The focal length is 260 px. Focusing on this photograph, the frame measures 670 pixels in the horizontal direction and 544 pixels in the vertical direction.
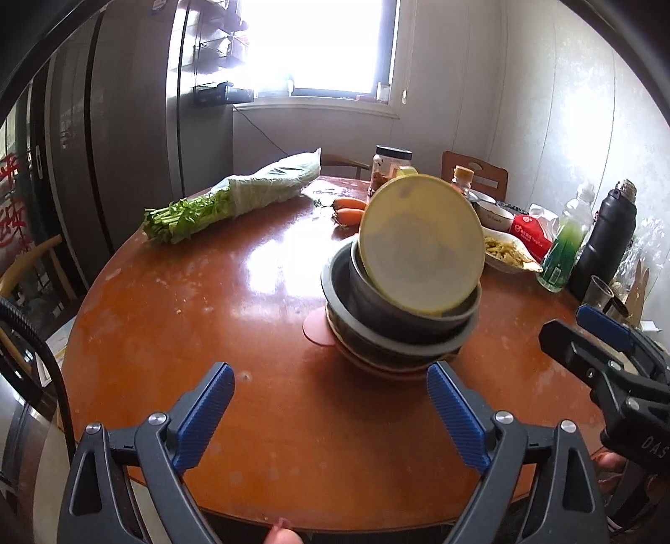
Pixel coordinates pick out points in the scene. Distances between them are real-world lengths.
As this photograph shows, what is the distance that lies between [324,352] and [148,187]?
97.7 centimetres

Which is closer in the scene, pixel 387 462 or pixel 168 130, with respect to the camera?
pixel 387 462

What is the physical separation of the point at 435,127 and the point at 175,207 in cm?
141.9

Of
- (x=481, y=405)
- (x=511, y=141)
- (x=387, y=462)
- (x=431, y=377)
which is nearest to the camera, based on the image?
(x=481, y=405)

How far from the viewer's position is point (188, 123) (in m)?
0.771

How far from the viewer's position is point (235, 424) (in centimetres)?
16.2

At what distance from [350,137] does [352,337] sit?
4.486 feet

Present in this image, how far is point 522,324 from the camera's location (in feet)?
0.963

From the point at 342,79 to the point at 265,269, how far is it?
137.9cm

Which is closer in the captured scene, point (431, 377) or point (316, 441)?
point (431, 377)

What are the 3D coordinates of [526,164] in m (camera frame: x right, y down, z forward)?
(0.975, -0.573, 0.963)

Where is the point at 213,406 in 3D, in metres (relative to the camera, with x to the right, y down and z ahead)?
(-0.048, 0.051, 0.082)

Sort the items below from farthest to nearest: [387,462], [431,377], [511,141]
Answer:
1. [511,141]
2. [387,462]
3. [431,377]

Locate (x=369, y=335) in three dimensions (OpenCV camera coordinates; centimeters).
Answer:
(2.4, 4.4, 17.2)

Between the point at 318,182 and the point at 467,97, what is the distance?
1.197 metres

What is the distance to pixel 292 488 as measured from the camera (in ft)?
0.417

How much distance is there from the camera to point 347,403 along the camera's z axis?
0.625ft

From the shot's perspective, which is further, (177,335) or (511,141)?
(511,141)

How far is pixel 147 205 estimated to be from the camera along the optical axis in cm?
80.7

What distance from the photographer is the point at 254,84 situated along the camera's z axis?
1117 millimetres

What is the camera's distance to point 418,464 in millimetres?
146

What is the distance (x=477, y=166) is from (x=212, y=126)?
1.358m

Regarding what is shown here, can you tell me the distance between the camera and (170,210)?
360 millimetres
